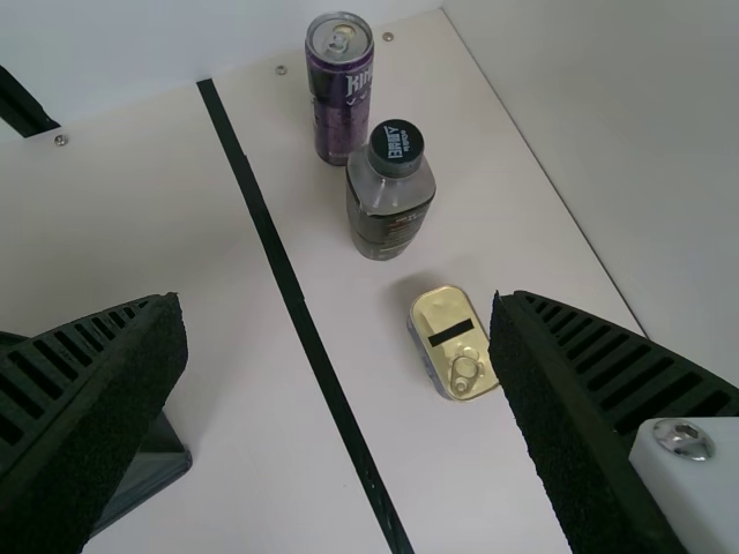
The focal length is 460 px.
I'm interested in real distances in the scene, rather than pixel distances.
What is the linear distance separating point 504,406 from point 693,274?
19.9cm

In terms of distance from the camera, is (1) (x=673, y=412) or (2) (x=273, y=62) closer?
(1) (x=673, y=412)

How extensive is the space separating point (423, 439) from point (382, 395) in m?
0.054

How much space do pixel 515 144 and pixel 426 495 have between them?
0.383m

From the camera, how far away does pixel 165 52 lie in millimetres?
473

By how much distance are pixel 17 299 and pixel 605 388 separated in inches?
20.80

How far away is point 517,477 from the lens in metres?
0.410

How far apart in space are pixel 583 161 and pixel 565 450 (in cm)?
44.0

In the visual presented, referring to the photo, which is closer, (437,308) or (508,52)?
(437,308)

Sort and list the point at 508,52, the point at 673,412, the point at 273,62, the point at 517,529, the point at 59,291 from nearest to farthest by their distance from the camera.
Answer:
the point at 673,412, the point at 517,529, the point at 59,291, the point at 508,52, the point at 273,62

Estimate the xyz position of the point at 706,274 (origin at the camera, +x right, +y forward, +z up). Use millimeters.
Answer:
(275, 367, 2)

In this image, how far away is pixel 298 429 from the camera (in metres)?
0.413

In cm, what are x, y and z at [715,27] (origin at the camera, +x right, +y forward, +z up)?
(22.3, 29.2, 16.1)

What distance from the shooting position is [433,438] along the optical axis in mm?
417

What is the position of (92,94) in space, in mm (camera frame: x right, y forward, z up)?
(-298, 481, 196)

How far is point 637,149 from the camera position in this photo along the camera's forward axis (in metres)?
0.382

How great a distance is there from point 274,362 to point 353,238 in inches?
5.63

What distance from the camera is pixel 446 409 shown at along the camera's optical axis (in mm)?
425

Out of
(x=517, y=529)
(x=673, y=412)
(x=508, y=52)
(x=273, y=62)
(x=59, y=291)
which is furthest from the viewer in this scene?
(x=273, y=62)

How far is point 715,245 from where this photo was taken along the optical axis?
35.0 centimetres

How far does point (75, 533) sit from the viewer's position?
69 millimetres

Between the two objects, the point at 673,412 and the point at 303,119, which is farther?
the point at 303,119

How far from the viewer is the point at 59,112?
484 mm
